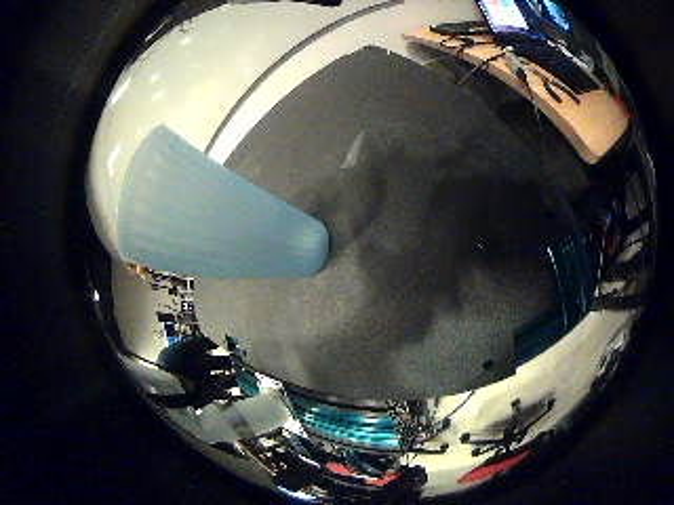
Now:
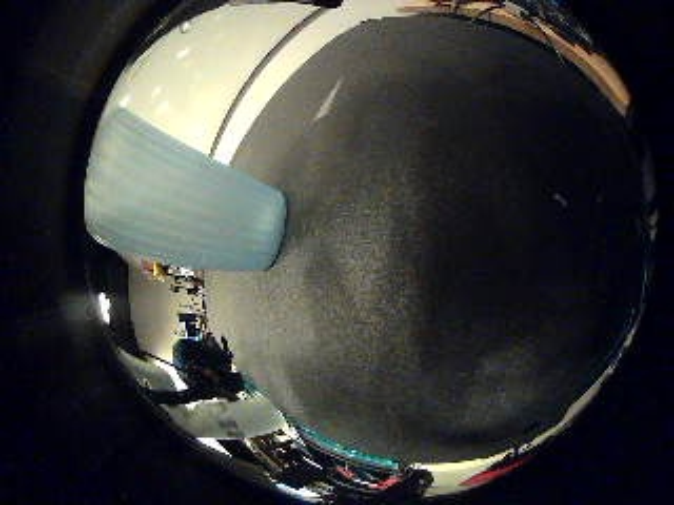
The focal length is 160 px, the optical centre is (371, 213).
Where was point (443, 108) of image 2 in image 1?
[435, 186]
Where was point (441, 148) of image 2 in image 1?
[431, 212]
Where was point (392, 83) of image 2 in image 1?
[404, 153]
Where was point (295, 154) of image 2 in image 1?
[327, 191]
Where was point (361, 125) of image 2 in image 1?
[383, 184]
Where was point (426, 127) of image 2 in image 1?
[425, 198]
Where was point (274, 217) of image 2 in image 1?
[323, 241]
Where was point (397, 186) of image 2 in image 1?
[408, 230]
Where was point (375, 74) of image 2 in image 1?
[390, 138]
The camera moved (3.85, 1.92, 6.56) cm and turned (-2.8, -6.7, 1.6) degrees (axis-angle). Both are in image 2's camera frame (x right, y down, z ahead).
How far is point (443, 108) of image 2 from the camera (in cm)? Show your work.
Match in image 1: (435, 186)
Lens distortion: too large to triangulate
Estimated depth ≈ 6.7 cm
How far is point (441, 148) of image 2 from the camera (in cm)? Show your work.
Match in image 1: (431, 212)
Lens distortion: small
Without the rotation = (431, 212) rotated by (2.8, 6.7, -1.6) degrees = (453, 202)
Disparity in y = 202 - 148 = 54 px
Pixels from centre = 202 - 213 = -11 px
Depth = (focal length * move down - pixels from centre * move ahead) / disparity = (160 * 1.92 - (-11) * 6.56) / 54 = (307.2 - (-72.16)) / 54 = 379.36 / 54 = 7.0 cm
